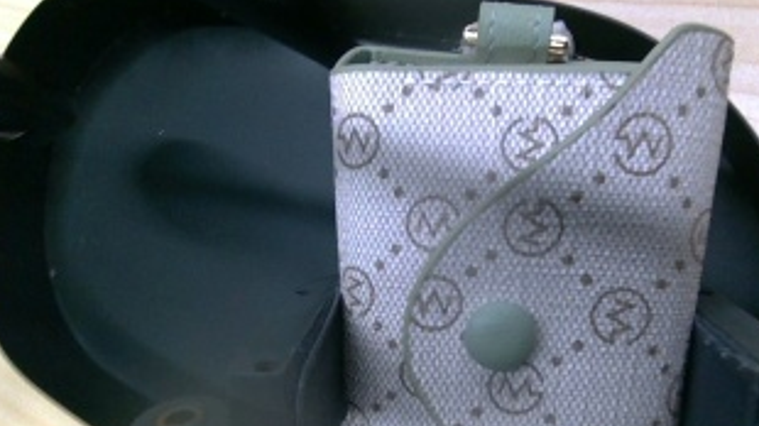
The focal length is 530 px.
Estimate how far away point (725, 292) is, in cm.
12.4
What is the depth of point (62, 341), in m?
0.223
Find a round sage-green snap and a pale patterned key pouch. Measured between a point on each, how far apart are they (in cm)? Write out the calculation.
Round sage-green snap: at (498, 336), depth ≈ 7.4 cm
Pale patterned key pouch: at (527, 165), depth ≈ 7.0 cm
Difference across the image ≈ 2.3 cm
Depth difference = 7.4 - 7.0 = 0.4 cm
Total distance = √(difference across the image² + depth difference²) = √(2.3² + 0.4²) = 2.3 cm
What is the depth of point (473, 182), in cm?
7.1
